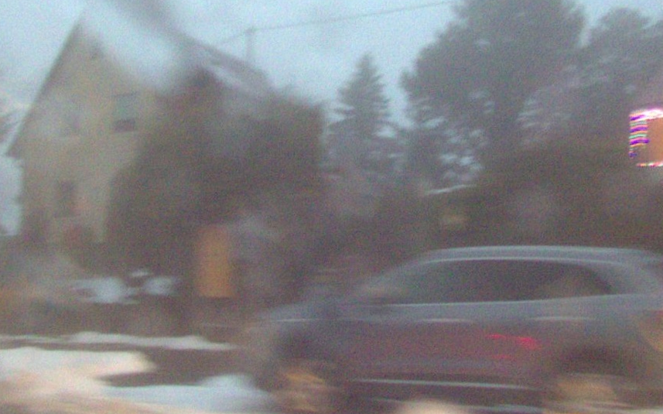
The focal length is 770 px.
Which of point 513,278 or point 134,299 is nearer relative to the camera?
point 513,278

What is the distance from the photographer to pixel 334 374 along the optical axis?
770 cm

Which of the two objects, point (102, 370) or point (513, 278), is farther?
point (102, 370)

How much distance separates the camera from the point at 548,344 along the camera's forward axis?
6512 mm

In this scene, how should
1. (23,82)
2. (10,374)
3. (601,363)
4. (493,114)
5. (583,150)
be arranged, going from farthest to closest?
(493,114)
(583,150)
(10,374)
(601,363)
(23,82)

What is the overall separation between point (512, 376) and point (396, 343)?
41.6 inches

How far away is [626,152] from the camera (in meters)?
12.6

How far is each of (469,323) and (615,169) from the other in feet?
22.3

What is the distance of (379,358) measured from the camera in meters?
7.04

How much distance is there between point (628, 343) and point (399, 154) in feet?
127

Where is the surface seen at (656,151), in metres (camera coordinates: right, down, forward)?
(5.21, -0.85, 12.67)

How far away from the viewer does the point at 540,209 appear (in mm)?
10900

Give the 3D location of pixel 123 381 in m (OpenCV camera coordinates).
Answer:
(-2.66, 2.17, 9.64)

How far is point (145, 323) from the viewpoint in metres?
13.9

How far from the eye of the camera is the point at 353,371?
23.3ft

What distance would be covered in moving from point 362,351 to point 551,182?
272 inches

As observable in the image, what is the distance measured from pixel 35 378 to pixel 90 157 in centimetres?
1847

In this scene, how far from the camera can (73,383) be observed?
29.7ft

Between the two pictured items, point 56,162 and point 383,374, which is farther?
point 56,162

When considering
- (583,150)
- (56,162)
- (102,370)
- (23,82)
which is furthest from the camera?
(56,162)

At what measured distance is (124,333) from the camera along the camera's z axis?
1409 cm

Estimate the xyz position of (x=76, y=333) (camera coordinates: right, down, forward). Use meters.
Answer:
(-4.94, 2.39, 14.62)

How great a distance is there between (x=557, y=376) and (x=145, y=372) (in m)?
5.83
